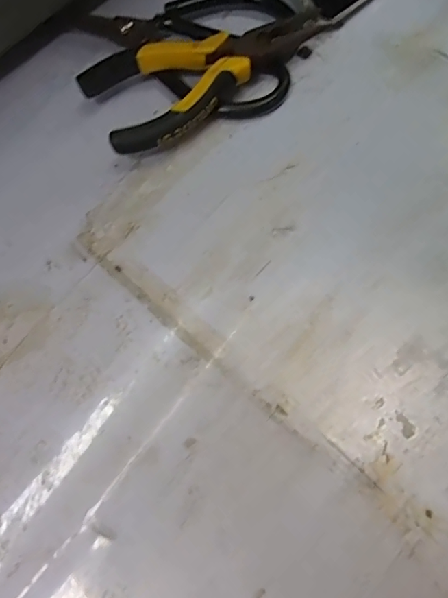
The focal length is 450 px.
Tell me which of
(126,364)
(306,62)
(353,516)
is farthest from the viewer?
(306,62)

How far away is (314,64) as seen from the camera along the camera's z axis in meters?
0.305

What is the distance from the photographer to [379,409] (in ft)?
0.748

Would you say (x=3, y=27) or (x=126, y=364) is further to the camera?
(x=3, y=27)

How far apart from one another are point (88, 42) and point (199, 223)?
161 mm

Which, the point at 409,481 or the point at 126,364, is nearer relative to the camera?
the point at 409,481

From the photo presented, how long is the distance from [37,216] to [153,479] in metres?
0.168

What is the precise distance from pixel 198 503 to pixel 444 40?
0.326 m

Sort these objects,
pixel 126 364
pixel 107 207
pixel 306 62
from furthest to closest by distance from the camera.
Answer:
pixel 306 62
pixel 107 207
pixel 126 364

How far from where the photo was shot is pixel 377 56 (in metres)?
0.304

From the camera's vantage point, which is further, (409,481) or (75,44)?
(75,44)

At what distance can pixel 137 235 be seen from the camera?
0.875 ft

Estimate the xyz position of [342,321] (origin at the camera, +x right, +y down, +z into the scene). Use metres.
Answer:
(0.064, 0.012, 0.243)

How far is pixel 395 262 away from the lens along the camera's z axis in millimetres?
255

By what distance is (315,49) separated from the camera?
0.309 meters

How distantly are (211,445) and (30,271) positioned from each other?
0.143m

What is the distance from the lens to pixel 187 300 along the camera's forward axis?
0.828ft

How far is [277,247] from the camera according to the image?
26.0 cm

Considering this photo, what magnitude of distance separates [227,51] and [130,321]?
176 mm

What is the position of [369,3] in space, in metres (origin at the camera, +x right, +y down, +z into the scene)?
(0.103, -0.209, 0.320)

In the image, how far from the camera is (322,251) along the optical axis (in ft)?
0.853

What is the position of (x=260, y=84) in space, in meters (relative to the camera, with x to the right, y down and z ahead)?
(0.024, -0.143, 0.302)

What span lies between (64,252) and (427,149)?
0.756ft
